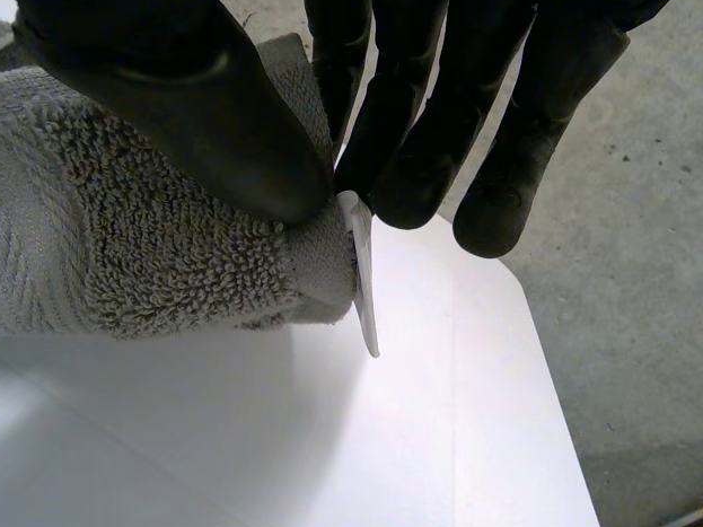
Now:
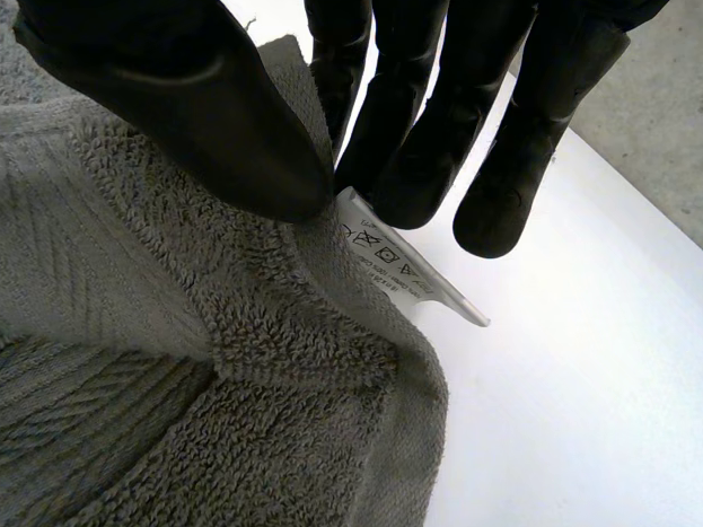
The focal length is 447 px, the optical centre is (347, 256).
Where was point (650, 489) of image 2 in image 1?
[387, 396]
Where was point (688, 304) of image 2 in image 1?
[439, 267]
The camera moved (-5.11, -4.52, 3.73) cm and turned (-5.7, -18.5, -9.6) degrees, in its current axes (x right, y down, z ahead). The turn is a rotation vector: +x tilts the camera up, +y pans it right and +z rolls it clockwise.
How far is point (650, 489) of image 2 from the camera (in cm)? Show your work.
Same point in image 1: (387, 396)
Lens distortion: small
Without the rotation = (387, 396) rotated by (5.7, 18.5, 9.6) degrees = (516, 374)
Parallax in x = 516 - 650 = -134 px
Pixels from centre = 516 - 347 = 169 px
Depth = (focal length * move right - pixels from centre * move ahead) / parallax = (447 * (-5.11) - 169 * 3.73) / (-134) = (-2284.17 - 630.37) / (-134) = -2914.54 / (-134) = 21.8 cm
